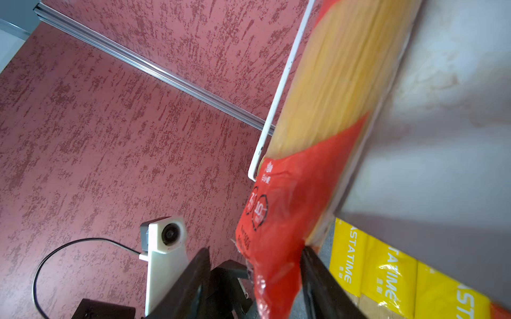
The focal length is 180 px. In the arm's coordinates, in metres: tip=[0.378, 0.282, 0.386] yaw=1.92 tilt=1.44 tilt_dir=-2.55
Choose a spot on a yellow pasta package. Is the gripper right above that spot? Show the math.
Yellow pasta package: at (389, 280)
Where the gripper would land: (319, 273)
Gap right in the image ≈ -0.116 m (measured in the arm's xy plane; from this camera angle, the point appears right of the landing spot)
Gap up in the image ≈ 0.060 m (measured in the arm's xy plane; from this camera angle, the point appears below the landing spot)
Image right, in the arm's axes = (cos(yaw), sin(yaw)) = (cos(1.92), sin(1.92)) = (-0.342, 0.940)
Image up, in the arm's axes = (-sin(yaw), cos(yaw)) = (-0.940, -0.342)
Move = gap right · image right + gap up · image up = -0.116 · (-0.342, 0.940) + 0.060 · (-0.940, -0.342) = (-0.017, -0.130) m
Goal = tip + move = (0.378, 0.282) + (-0.017, -0.130) = (0.361, 0.152) m
Length of the move = √((-0.017)² + (-0.130)²) = 0.131 m
Lined up (within 0.02 m)? 0.131 ≥ 0.02, so no
